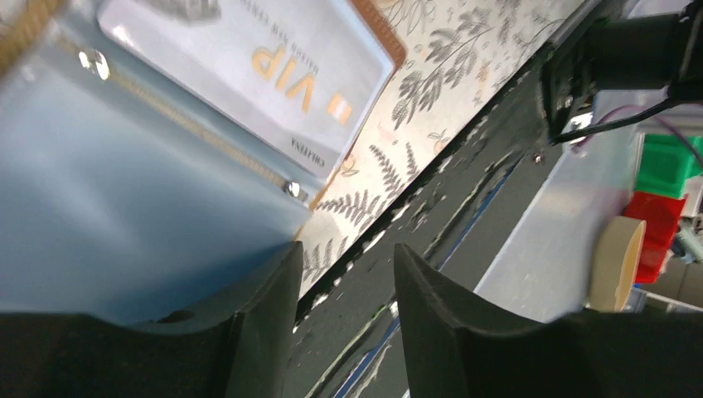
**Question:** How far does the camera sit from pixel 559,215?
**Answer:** From where the picture was taken, pixel 559,215 is about 402 millimeters away.

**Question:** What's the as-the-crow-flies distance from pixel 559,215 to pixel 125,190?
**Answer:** The distance from pixel 559,215 to pixel 125,190 is 424 millimeters.

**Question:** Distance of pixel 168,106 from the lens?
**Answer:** By my estimate, pixel 168,106 is 107 millimeters from the camera.

